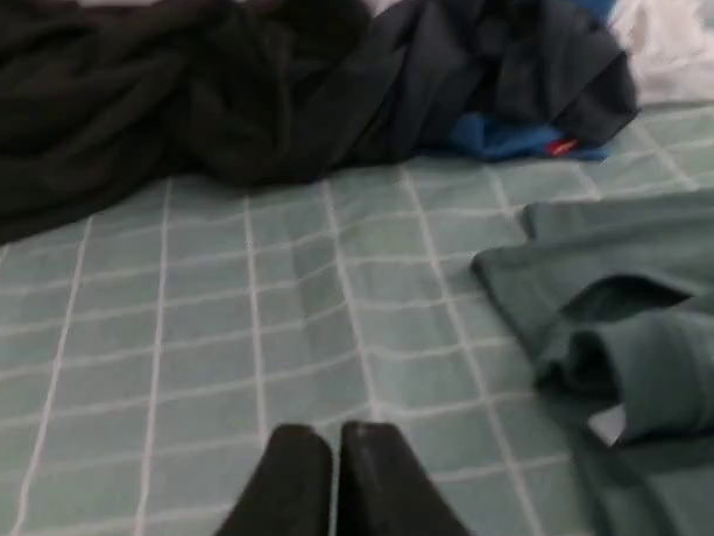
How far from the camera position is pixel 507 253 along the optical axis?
0.513 m

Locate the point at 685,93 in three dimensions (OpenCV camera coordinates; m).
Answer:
(0.202, -0.107, 0.654)

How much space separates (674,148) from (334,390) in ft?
0.899

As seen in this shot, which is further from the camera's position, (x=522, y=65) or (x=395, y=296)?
(x=522, y=65)

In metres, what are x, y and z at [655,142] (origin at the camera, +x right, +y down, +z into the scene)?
(0.171, -0.072, 0.610)

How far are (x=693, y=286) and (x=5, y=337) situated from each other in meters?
0.322

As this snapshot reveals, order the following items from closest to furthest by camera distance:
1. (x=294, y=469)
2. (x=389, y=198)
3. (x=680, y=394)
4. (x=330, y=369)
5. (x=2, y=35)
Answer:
(x=294, y=469), (x=680, y=394), (x=330, y=369), (x=389, y=198), (x=2, y=35)

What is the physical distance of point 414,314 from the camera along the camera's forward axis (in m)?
0.490

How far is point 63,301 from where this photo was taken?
1.775 ft

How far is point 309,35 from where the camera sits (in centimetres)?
66.7

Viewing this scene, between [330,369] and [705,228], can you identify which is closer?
[330,369]

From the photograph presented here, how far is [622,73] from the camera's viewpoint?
24.46 inches

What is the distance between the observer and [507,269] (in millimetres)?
503

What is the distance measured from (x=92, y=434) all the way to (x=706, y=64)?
17.48 inches

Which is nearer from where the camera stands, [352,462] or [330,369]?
[352,462]

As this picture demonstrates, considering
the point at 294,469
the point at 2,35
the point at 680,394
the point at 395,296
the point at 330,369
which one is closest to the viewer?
the point at 294,469

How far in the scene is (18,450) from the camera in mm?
437

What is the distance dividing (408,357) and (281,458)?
1.172ft

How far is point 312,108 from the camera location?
60.9 centimetres

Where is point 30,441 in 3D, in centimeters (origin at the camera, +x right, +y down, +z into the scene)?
(-13.8, 7.3, 44.3)

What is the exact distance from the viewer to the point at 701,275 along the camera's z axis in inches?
18.89

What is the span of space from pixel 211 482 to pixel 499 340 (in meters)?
0.141

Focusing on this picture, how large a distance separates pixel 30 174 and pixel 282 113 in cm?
14.7
